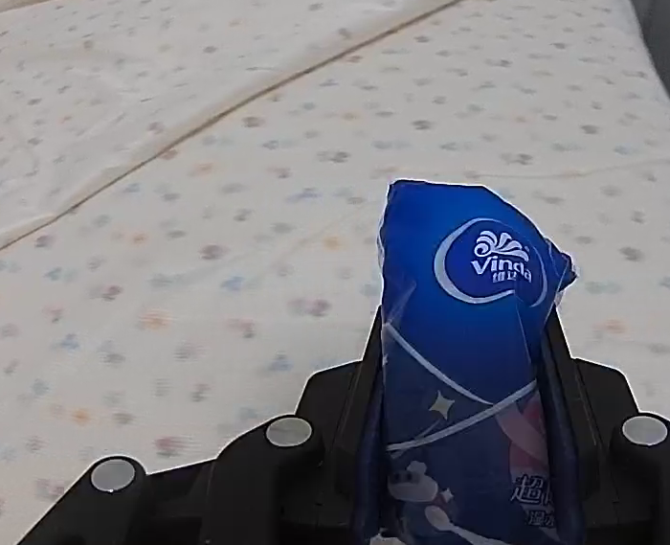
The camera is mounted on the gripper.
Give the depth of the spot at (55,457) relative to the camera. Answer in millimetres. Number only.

196

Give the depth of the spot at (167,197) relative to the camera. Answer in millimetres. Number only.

273

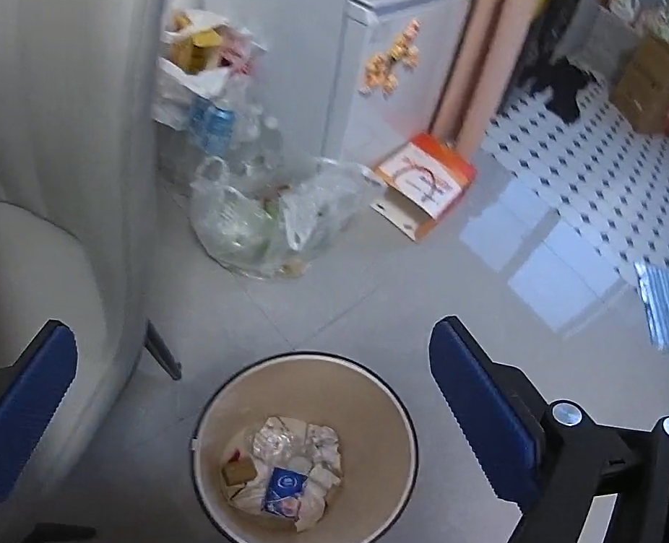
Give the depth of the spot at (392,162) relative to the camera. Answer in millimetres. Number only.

1154

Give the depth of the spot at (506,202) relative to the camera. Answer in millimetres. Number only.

1331

